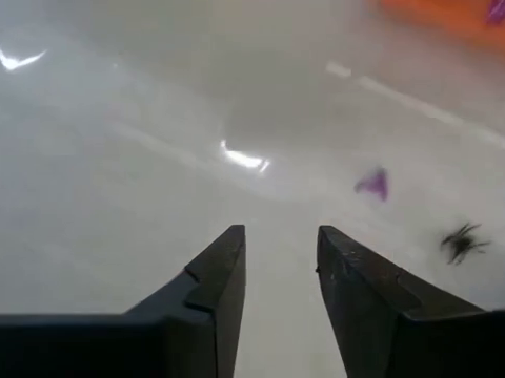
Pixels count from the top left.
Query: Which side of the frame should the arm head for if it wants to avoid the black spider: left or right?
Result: left
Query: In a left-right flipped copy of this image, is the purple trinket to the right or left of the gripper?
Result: left
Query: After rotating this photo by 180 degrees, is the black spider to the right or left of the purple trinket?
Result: left
